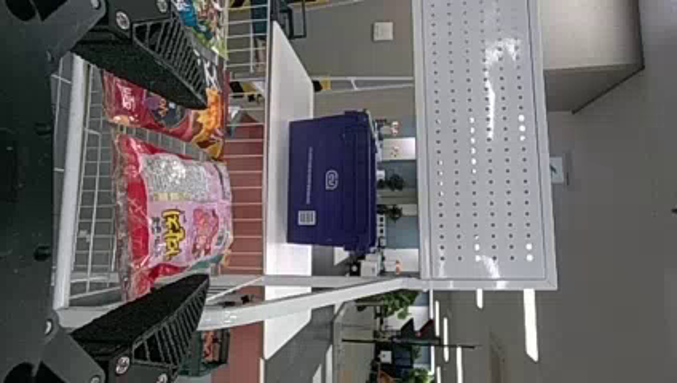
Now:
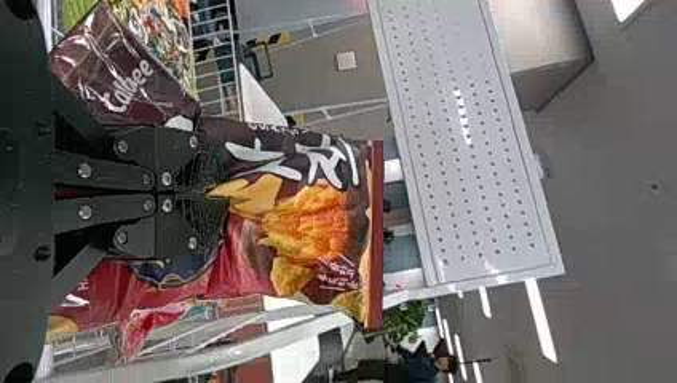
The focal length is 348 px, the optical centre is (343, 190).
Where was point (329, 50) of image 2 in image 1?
[367, 17]
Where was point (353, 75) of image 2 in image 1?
[387, 48]
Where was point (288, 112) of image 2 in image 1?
[315, 76]
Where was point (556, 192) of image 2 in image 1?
[572, 198]
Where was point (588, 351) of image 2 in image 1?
[570, 357]
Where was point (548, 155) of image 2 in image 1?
[571, 159]
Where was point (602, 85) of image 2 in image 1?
[646, 96]
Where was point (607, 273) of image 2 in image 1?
[606, 287]
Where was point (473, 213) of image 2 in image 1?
[479, 216]
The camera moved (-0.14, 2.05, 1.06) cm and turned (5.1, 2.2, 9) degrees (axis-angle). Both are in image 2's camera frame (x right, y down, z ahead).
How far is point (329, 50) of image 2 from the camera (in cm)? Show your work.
Same point in image 1: (367, 17)
Lens distortion: small
Without the rotation = (367, 17) rotated by (-5.1, -2.2, -9) degrees = (329, 54)
Shift in y = 54 - 50 = 4 px, too small to triangulate
Estimated depth ≈ 242.3 cm
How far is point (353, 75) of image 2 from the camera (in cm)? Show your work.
Same point in image 1: (387, 48)
Lens distortion: small
Without the rotation = (387, 48) rotated by (-5.1, -2.2, -9) degrees = (353, 79)
Shift in y = 79 - 75 = 4 px, too small to triangulate
Estimated depth ≈ 236.9 cm
